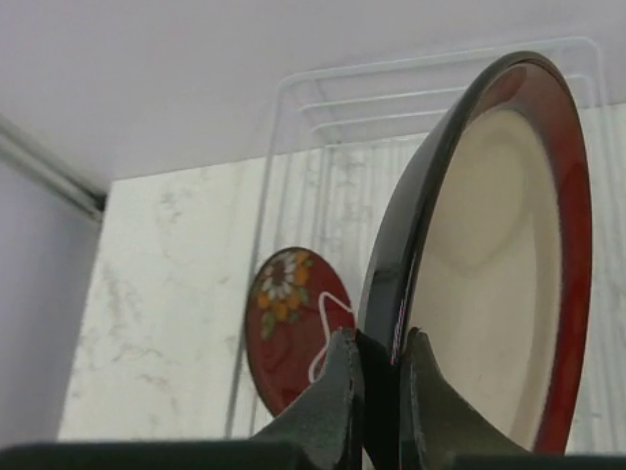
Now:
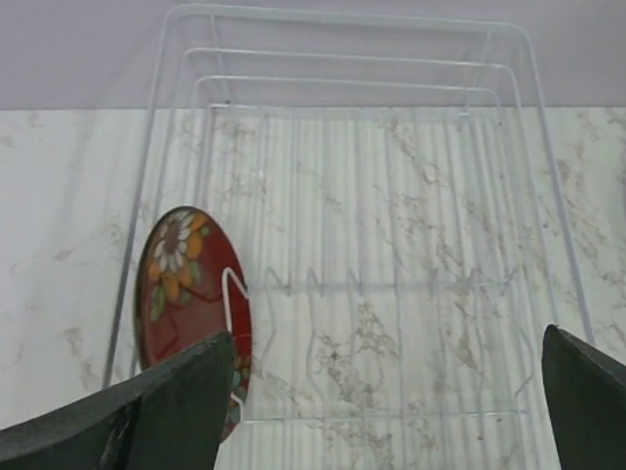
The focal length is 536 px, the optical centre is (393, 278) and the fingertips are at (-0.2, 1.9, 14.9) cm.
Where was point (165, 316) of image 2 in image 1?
[275, 333]
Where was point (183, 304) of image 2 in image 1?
[291, 322]
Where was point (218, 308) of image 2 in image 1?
[322, 322]
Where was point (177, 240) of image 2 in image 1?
[284, 274]
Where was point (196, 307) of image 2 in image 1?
[304, 322]
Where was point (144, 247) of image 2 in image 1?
[252, 285]
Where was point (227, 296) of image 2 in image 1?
[324, 314]
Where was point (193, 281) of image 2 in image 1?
[301, 303]
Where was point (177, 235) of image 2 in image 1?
[283, 270]
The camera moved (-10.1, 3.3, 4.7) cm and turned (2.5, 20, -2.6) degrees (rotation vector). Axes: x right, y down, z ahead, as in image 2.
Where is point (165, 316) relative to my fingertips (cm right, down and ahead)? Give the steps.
In image 1: (275, 333)
Lens distortion: small
Without the rotation = (275, 333) rotated by (-2.5, -20, 2.6) degrees = (48, 357)
Disparity in x = 48 - 165 = -117 px
Pixels from centre = 48 - 393 = -345 px
Depth = (focal length × move right - pixels from centre × move ahead) / disparity = (536 × (-10.1) - (-345) × 4.7) / (-117) = (-5413.6 - (-1621.5)) / (-117) = -3792.1 / (-117) = 32.4 cm
Right of the camera = (x - centre x) × depth / focal length = (165 - 393) × 32.4 / 536 = -13.8 cm
Down from the camera = (y - centre y) × depth / focal length = (316 - 278) × 32.4 / 536 = 2.3 cm
Offset = (right, down, depth) - fingertips = (-13.8, 2.3, 32.4) - (-0.2, 1.9, 14.9) = (-13.6, 0.4, 17.5) cm
Between the fingers? no
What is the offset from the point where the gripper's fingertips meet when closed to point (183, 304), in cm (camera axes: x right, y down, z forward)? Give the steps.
In image 1: (291, 322)
Lens distortion: small
Without the rotation = (291, 322) rotated by (-2.5, -20, 2.6) degrees = (70, 344)
Disparity in x = 70 - 183 = -113 px
Pixels from centre = 70 - 393 = -323 px
Depth = (focal length × move right - pixels from centre × move ahead) / disparity = (536 × (-10.1) - (-323) × 4.7) / (-113) = (-5413.6 - (-1518.1)) / (-113) = -3895.5 / (-113) = 34.5 cm
Right of the camera = (x - centre x) × depth / focal length = (183 - 393) × 34.5 / 536 = -13.5 cm
Down from the camera = (y - centre y) × depth / focal length = (304 - 278) × 34.5 / 536 = 1.7 cm
Offset = (right, down, depth) - fingertips = (-13.5, 1.7, 34.5) - (-0.2, 1.9, 14.9) = (-13.3, -0.2, 19.6) cm
Between the fingers? no
